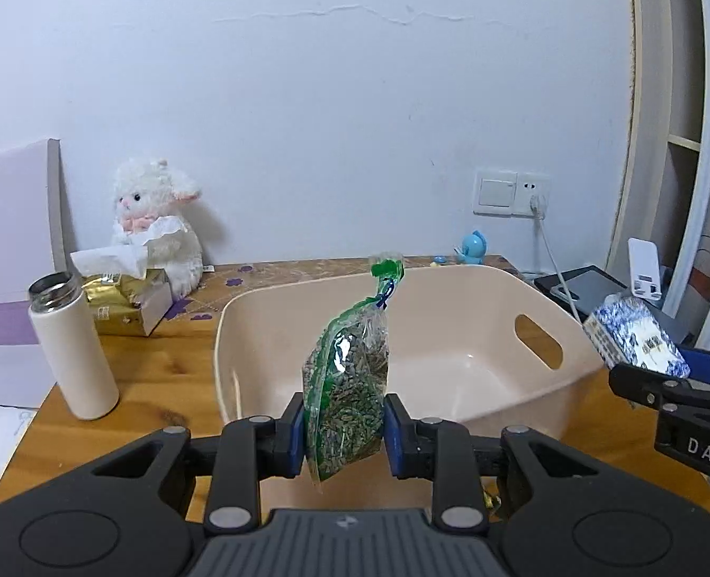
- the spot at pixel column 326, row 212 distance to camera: 69.7 cm
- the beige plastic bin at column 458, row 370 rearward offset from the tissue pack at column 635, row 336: 25.7 cm
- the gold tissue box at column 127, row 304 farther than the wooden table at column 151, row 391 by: 8.6 cm
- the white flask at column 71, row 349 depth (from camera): 30.7 cm
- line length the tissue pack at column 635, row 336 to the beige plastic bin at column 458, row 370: 26.9 cm
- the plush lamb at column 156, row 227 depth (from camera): 53.6 cm
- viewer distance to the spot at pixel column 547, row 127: 67.1 cm
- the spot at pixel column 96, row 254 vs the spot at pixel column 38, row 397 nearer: the spot at pixel column 96, row 254
